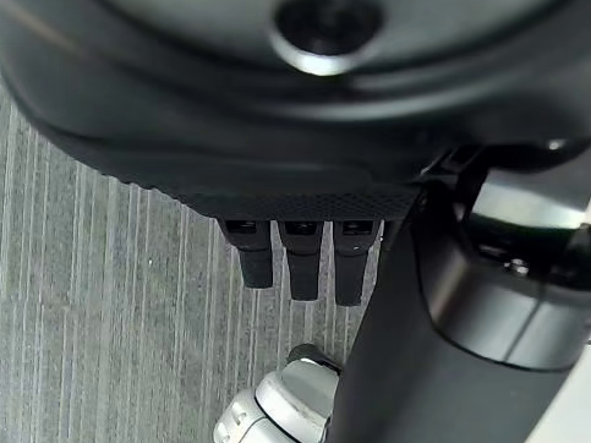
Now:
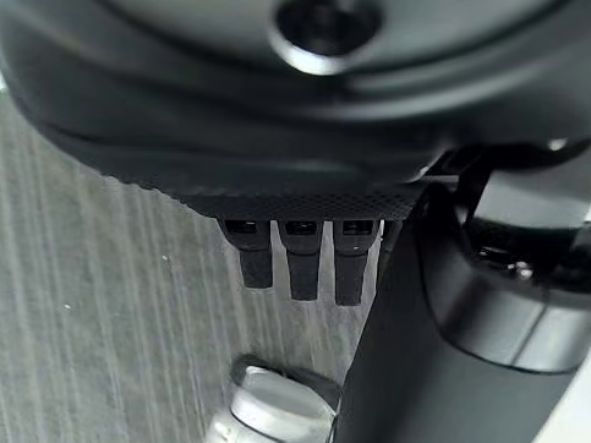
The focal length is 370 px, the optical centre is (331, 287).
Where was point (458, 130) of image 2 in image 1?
on the gripper
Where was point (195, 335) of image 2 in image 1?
[260, 316]
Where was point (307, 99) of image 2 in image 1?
on the gripper
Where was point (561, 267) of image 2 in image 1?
on the gripper
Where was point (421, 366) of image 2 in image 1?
on the gripper
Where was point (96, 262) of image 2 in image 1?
[183, 224]
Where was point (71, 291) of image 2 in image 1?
[156, 248]
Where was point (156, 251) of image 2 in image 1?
hidden
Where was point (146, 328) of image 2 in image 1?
[216, 298]
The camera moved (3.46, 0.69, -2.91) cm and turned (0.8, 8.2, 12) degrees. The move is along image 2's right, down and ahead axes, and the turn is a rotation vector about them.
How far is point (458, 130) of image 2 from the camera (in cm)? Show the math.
Same point in image 1: it moves with the camera, so can't triangulate
Depth by eye ≈ 4.7 cm
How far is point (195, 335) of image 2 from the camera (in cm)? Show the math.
Same point in image 1: (260, 316)
Lens distortion: small
Corrected for the turn = (260, 316) rotated by (-0.8, -8.2, -12) degrees = (212, 343)
Parallax in x = 212 − 195 = 17 px
Pixels from centre = 212 − 331 = -119 px
Depth = (focal length × move right − pixels from centre × move ahead) ÷ parallax = (370 × 3.46 − (-119) × (-2.91)) ÷ 17 = (1280.2 − 346.29) ÷ 17 = 933.91 ÷ 17 = 54.9 cm
